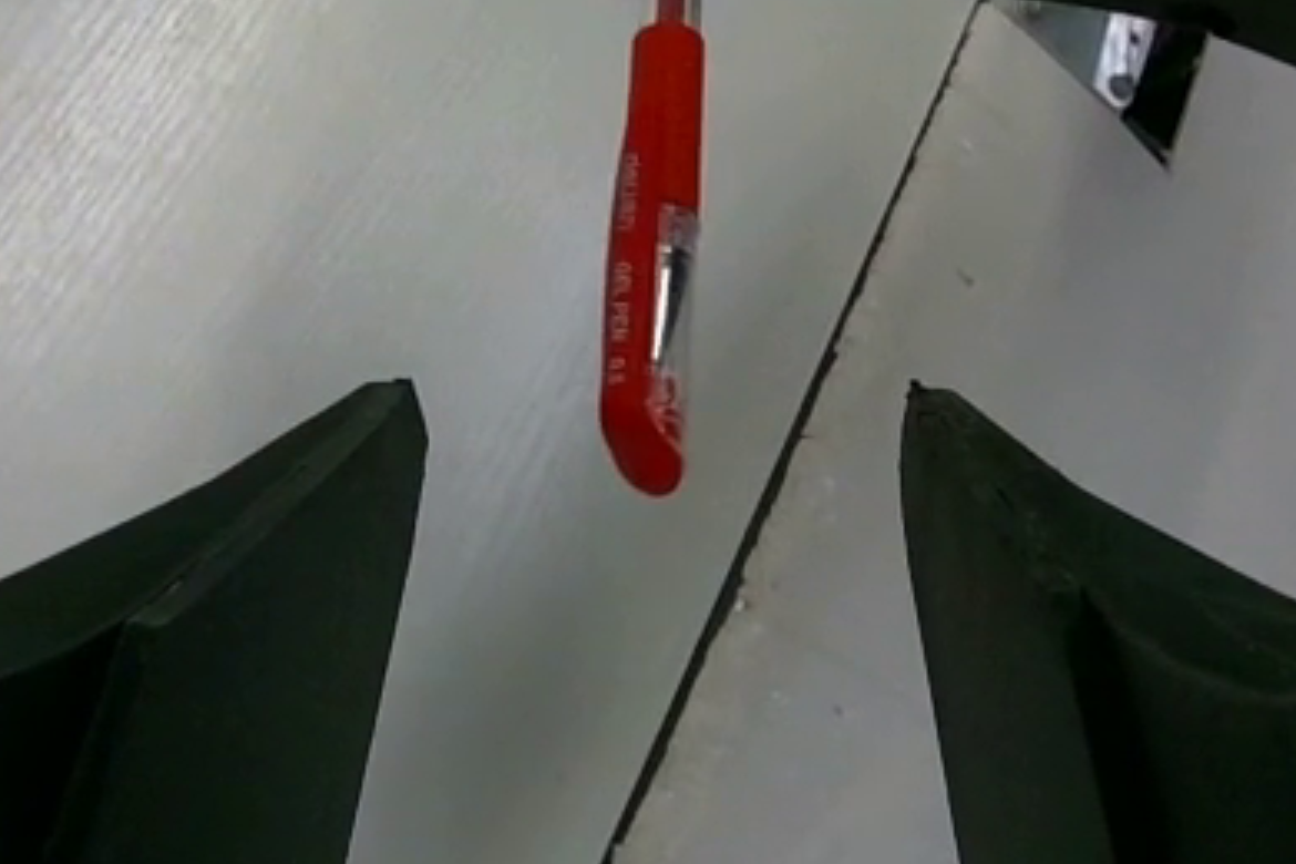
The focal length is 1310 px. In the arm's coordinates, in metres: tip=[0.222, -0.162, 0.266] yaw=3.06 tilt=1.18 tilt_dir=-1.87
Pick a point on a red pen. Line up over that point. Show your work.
Red pen: at (652, 227)
Where the gripper would land: (634, 419)
Error right in the picture ≈ 0.004 m
Error up in the picture ≈ 0.024 m
Picture right, in the arm's axes = (cos(yaw), sin(yaw)) = (cos(3.06), sin(3.06)) = (-0.997, 0.082)
Picture up, in the arm's axes = (-sin(yaw), cos(yaw)) = (-0.082, -0.997)
Move = error right × picture right + error up × picture up = 0.004 × (-0.997, 0.082) + 0.024 × (-0.082, -0.997) = (-0.006, -0.024) m
Target = tip + move = (0.222, -0.162) + (-0.006, -0.024) = (0.216, -0.186) m
Distance to move = √((-0.006)² + (-0.024)²) = 0.025 m
Lined up before moving (within 0.02 m)? 0.025 ≥ 0.02, so no
